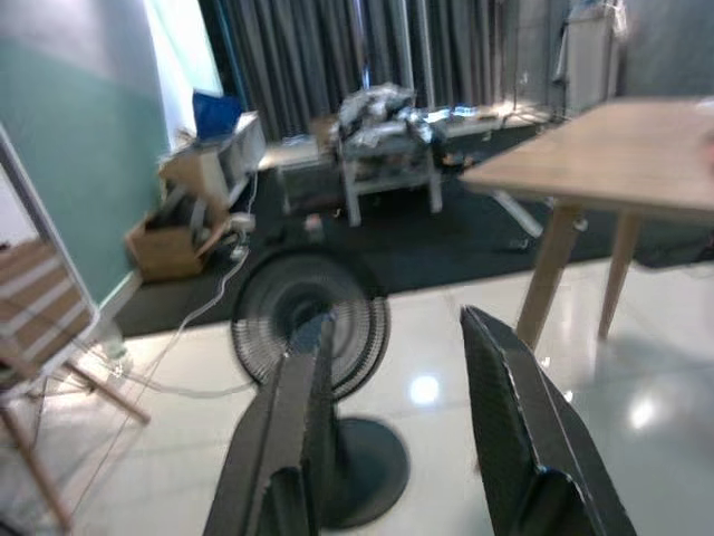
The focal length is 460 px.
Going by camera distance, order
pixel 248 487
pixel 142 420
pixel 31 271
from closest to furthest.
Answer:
1. pixel 248 487
2. pixel 31 271
3. pixel 142 420

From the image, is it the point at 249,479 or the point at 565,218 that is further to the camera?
the point at 565,218

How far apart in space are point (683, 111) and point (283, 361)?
114.1cm

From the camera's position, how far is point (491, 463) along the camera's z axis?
83 mm

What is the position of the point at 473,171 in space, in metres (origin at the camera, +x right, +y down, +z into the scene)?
(0.188, -0.160, 0.768)

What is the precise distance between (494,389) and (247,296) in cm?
78.3

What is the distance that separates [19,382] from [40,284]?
20.9cm

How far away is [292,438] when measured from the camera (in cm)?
7.3

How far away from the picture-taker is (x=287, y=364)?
0.289 ft

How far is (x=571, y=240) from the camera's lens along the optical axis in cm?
76.1

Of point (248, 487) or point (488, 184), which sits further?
point (488, 184)

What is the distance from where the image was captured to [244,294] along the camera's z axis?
2.732ft

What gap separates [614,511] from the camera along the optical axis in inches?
2.52

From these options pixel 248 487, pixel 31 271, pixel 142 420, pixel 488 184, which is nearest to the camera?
pixel 248 487

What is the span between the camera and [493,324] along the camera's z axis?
0.099 meters

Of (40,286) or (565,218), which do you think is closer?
(565,218)

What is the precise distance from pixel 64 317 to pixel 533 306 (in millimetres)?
998

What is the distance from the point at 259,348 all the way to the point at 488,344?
75.7 cm

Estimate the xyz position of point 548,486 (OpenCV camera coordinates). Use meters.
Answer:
(0.028, 0.033, 0.069)

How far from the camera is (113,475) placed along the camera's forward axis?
3.771 ft

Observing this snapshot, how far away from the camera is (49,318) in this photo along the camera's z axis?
0.982 m

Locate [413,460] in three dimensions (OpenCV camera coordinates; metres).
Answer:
(0.120, 0.447, 1.054)
